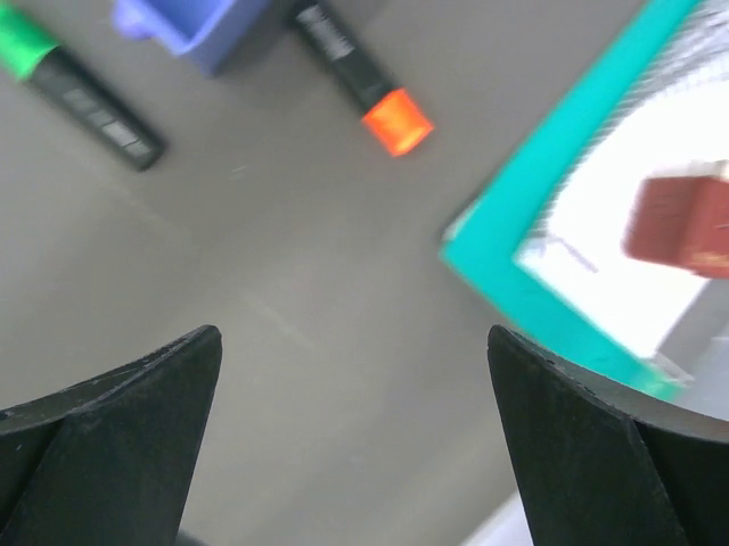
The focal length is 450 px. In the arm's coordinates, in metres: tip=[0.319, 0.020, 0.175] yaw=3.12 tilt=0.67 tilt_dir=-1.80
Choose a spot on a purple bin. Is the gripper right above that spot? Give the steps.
Purple bin: at (211, 27)
Spot straight below the gripper: (317, 254)
Offset right in the picture: about -0.052 m
Offset up in the picture: about 0.118 m
Picture right, in the arm's axes = (cos(yaw), sin(yaw)) = (cos(3.12), sin(3.12)) = (-1.000, 0.022)
Picture up, in the arm's axes = (-sin(yaw), cos(yaw)) = (-0.022, -1.000)
Move = offset right * picture right + offset up * picture up = -0.052 * (-1.000, 0.022) + 0.118 * (-0.022, -1.000) = (0.049, -0.119) m
Target = tip + move = (0.319, 0.020) + (0.049, -0.119) = (0.368, -0.099) m
Distance to move = sqrt(0.049^2 + (-0.119)^2) = 0.129 m
Lined up (within 0.02 m)? 0.129 >= 0.02, so no
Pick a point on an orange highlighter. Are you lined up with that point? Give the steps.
Orange highlighter: at (393, 118)
Spot straight below the gripper: (317, 254)
Offset right in the picture: about 0.046 m
Offset up in the picture: about 0.087 m
Picture right, in the arm's axes = (cos(yaw), sin(yaw)) = (cos(3.12), sin(3.12)) = (-1.000, 0.022)
Picture up, in the arm's axes = (-sin(yaw), cos(yaw)) = (-0.022, -1.000)
Move = offset right * picture right + offset up * picture up = 0.046 * (-1.000, 0.022) + 0.087 * (-0.022, -1.000) = (-0.048, -0.086) m
Target = tip + move = (0.319, 0.020) + (-0.048, -0.086) = (0.271, -0.066) m
Distance to move = sqrt((-0.048)^2 + (-0.086)^2) = 0.098 m
Lined up (within 0.02 m)? 0.098 >= 0.02, so no
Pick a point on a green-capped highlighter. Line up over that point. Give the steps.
Green-capped highlighter: at (34, 57)
Spot straight below the gripper: (317, 254)
Offset right in the picture: about -0.153 m
Offset up in the picture: about 0.115 m
Picture right, in the arm's axes = (cos(yaw), sin(yaw)) = (cos(3.12), sin(3.12)) = (-1.000, 0.022)
Picture up, in the arm's axes = (-sin(yaw), cos(yaw)) = (-0.022, -1.000)
Move = offset right * picture right + offset up * picture up = -0.153 * (-1.000, 0.022) + 0.115 * (-0.022, -1.000) = (0.150, -0.118) m
Target = tip + move = (0.319, 0.020) + (0.150, -0.118) = (0.469, -0.098) m
Distance to move = sqrt(0.150^2 + (-0.118)^2) = 0.191 m
Lined up before moving (within 0.02 m)? 0.191 >= 0.02, so no
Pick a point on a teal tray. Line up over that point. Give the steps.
Teal tray: at (482, 243)
Spot straight below the gripper: (317, 254)
Offset right in the picture: about 0.113 m
Offset up in the picture: about 0.007 m
Picture right, in the arm's axes = (cos(yaw), sin(yaw)) = (cos(3.12), sin(3.12)) = (-1.000, 0.022)
Picture up, in the arm's axes = (-sin(yaw), cos(yaw)) = (-0.022, -1.000)
Move = offset right * picture right + offset up * picture up = 0.113 * (-1.000, 0.022) + 0.007 * (-0.022, -1.000) = (-0.113, -0.005) m
Target = tip + move = (0.319, 0.020) + (-0.113, -0.005) = (0.206, 0.015) m
Distance to move = sqrt((-0.113)^2 + (-0.005)^2) = 0.113 m
Lined up before moving (within 0.02 m)? 0.113 >= 0.02, so no
